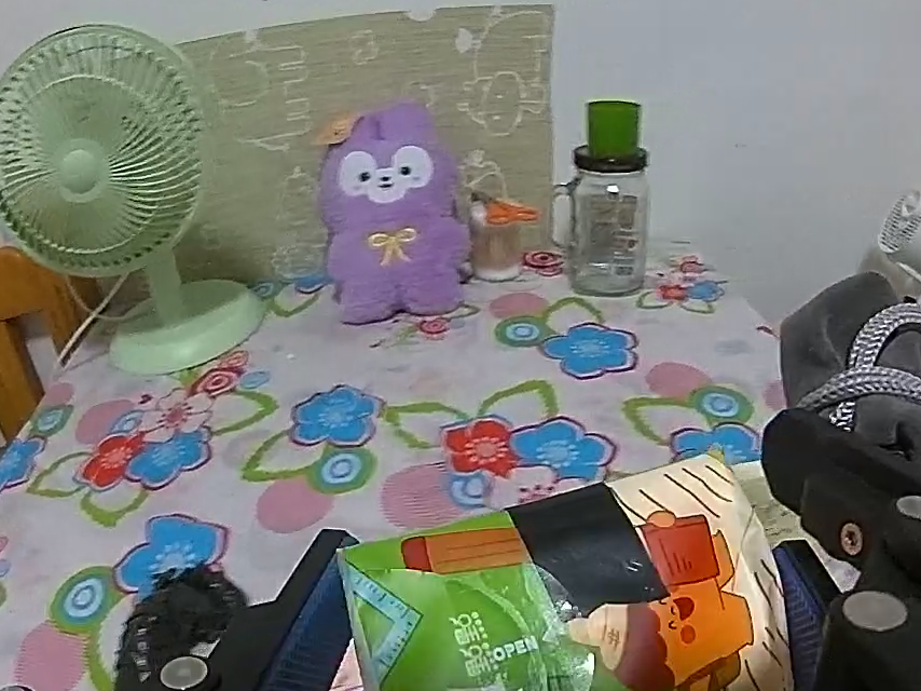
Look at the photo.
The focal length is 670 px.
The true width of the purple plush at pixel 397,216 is 134 millimeters.
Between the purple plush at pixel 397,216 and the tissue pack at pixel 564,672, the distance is 556 millimeters.
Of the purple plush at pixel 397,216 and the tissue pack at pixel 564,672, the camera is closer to the tissue pack.
